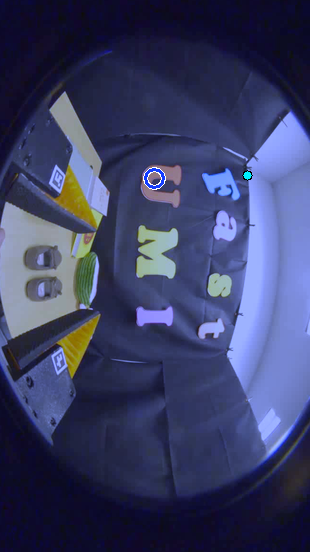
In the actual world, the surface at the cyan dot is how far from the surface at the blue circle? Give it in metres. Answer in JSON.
{"value_m": 1.027}
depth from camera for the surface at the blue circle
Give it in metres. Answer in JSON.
{"value_m": 0.957}
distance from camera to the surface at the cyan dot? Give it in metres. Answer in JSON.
{"value_m": 0.979}
